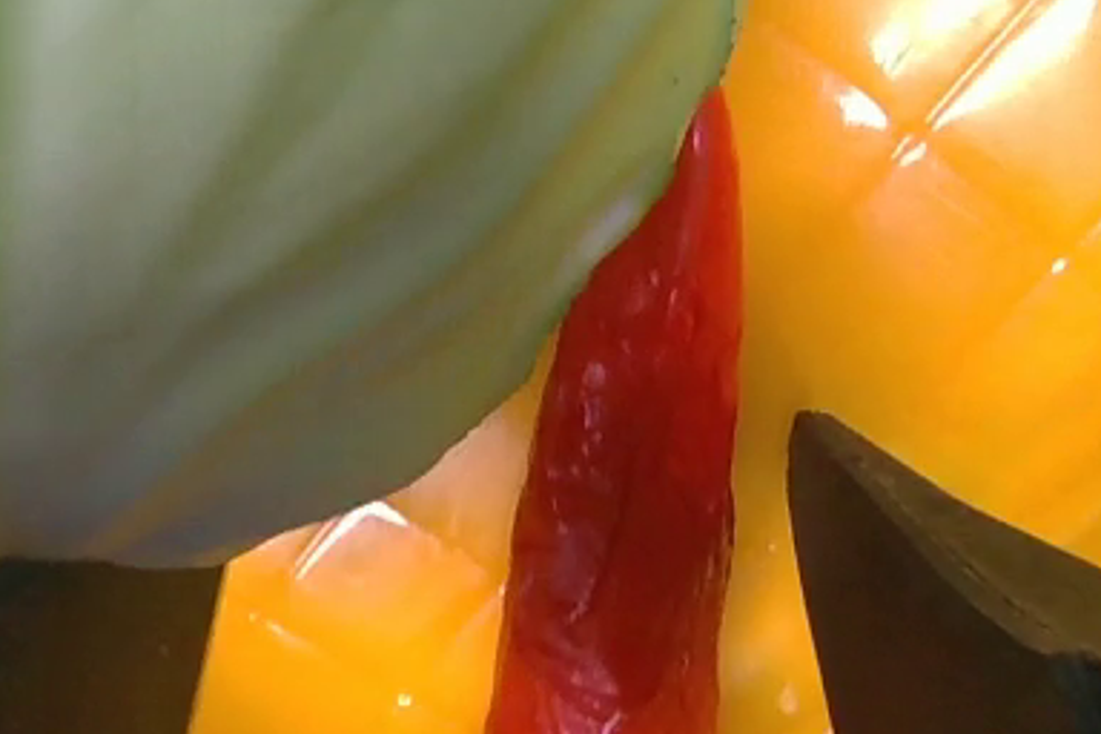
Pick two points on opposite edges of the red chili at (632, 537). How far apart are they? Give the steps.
Physical size ≈ 2.5 cm
Edges: (515, 534), (730, 540)
Size in the image = √((730 - 515)² + (540 - 534)²) = 215 px
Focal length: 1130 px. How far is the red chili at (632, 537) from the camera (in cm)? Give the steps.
Depth = focal length · physical size / size in the image = 1130 · 2.5 / 215 = 13.1 cm
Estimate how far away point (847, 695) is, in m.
0.10
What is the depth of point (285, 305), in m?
0.07
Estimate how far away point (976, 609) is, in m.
0.08
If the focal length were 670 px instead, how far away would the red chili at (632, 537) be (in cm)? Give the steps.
Depth = focal length · physical size / size in the image = 670 · 2.5 / 215 = 7.8 cm
